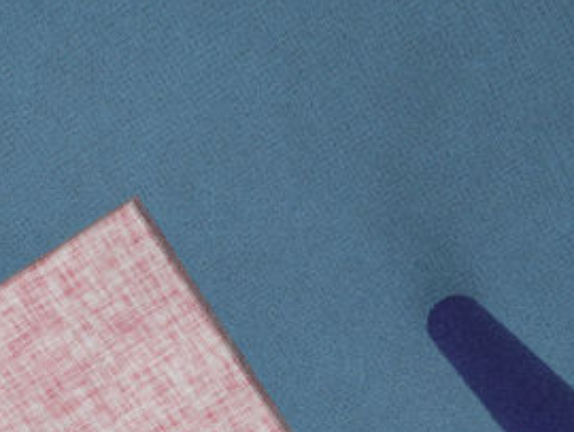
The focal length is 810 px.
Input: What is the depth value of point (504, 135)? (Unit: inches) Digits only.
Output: 48.4
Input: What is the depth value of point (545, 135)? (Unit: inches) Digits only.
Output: 48.7
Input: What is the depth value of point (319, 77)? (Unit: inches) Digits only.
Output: 46.9
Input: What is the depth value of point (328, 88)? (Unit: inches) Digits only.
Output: 47.1
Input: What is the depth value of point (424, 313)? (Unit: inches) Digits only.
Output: 50.0
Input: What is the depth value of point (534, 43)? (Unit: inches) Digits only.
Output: 47.7
